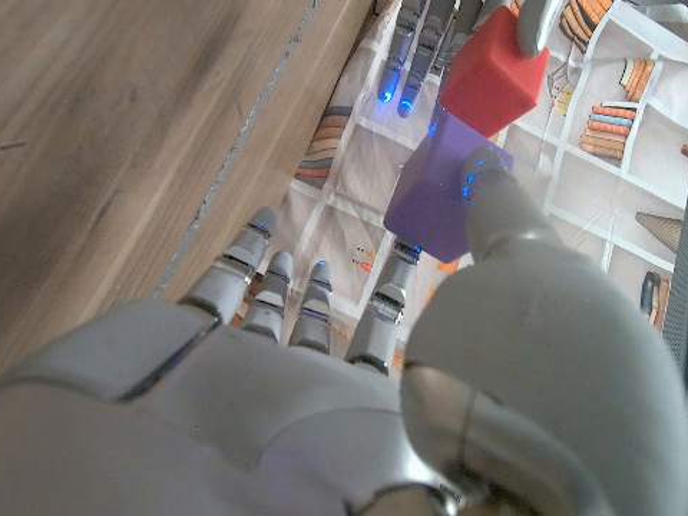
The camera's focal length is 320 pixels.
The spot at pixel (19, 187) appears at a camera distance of 17 cm.
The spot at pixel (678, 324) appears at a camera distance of 120 cm.
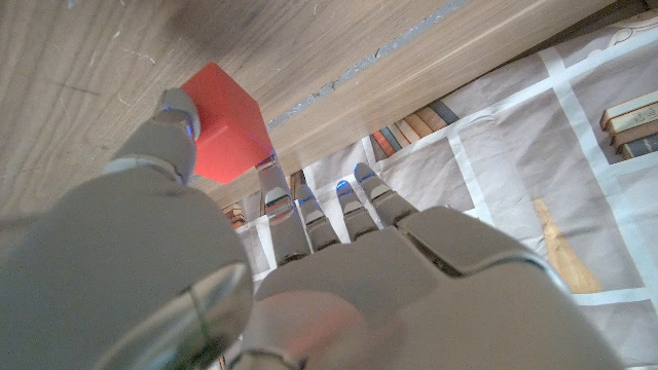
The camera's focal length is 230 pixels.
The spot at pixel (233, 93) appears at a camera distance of 13 cm.
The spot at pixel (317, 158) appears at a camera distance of 57 cm.
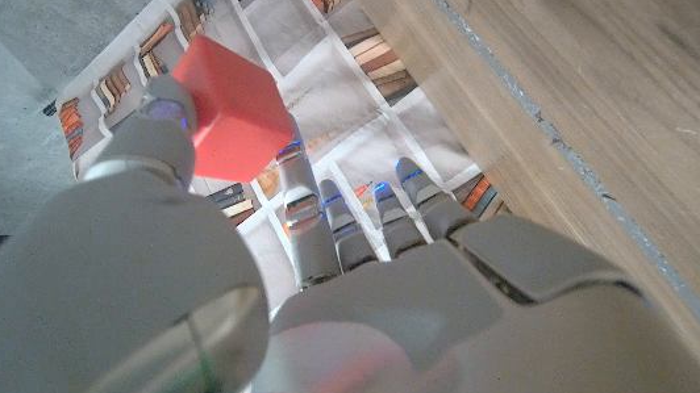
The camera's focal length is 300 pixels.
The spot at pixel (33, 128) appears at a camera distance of 93 cm.
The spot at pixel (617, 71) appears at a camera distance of 17 cm.
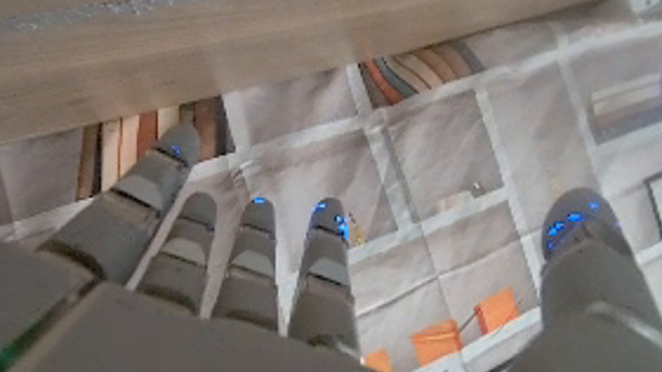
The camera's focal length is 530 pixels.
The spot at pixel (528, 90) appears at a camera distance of 77 cm.
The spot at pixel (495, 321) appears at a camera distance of 70 cm.
